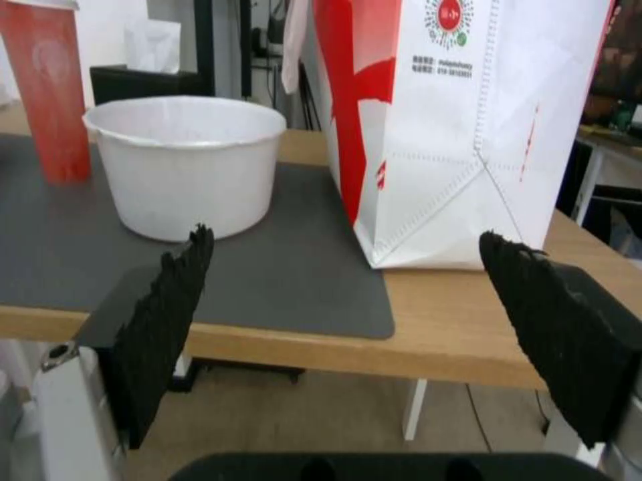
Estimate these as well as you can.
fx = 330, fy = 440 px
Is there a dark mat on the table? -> Yes, a dark grey one.
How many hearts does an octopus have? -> An octopus has three hearts.
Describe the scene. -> A wooden table with a dark grey mat holds a white round bowl, a reddish cup and a large red and white paper bag. Two black gripper fingers reach in from the left and right. A tissue box and other furniture can be seen in the background.
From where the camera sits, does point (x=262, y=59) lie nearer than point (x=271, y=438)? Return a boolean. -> false
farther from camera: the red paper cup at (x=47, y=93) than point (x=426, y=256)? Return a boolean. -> true
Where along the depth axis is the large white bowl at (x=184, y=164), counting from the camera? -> It's 31.5 cm away.
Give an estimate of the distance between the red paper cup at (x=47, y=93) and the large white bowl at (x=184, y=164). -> Looks like 25.8 cm.
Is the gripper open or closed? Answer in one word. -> Open
